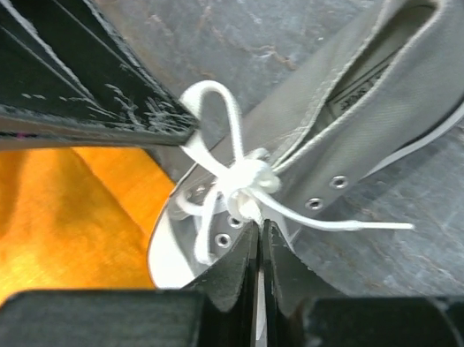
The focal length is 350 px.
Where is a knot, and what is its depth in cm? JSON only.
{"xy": [249, 175], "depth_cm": 14.2}
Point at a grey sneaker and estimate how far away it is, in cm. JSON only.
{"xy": [400, 74], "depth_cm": 12.3}
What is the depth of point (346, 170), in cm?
15.4
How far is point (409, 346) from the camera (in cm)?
3.1
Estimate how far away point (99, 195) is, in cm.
28.5
